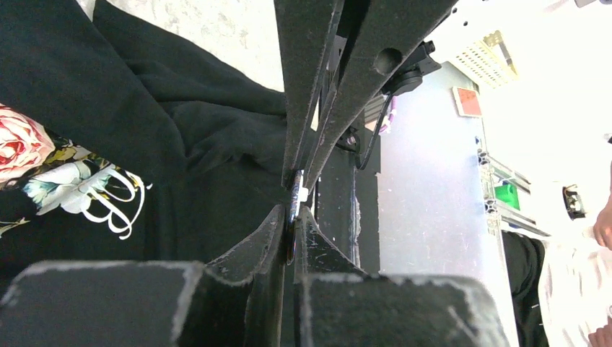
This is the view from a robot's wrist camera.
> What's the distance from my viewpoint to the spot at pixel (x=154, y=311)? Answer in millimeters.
31 mm
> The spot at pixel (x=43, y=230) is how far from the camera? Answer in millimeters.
222 mm
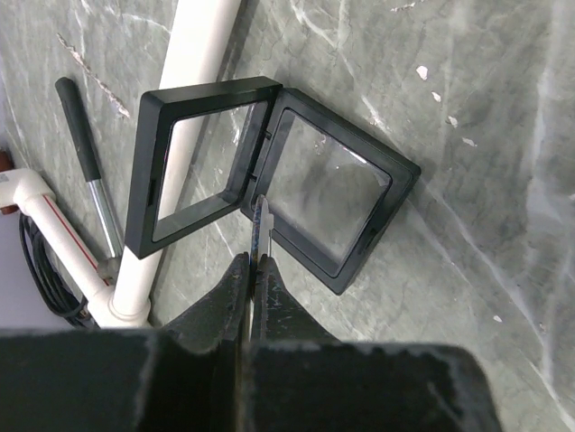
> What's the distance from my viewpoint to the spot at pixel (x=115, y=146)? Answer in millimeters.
289 mm
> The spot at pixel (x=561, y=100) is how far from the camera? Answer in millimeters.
118 mm
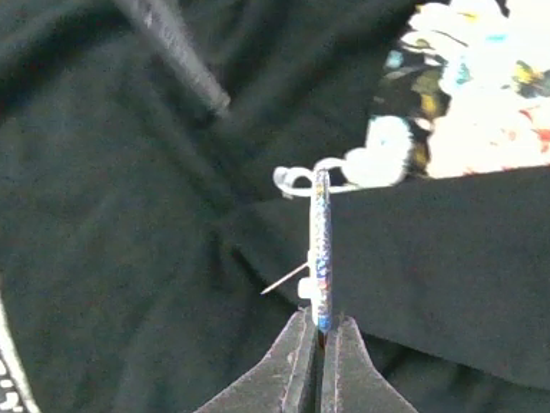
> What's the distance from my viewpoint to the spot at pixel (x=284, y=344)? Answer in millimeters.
118 mm
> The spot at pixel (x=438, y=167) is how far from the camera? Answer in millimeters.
311 mm
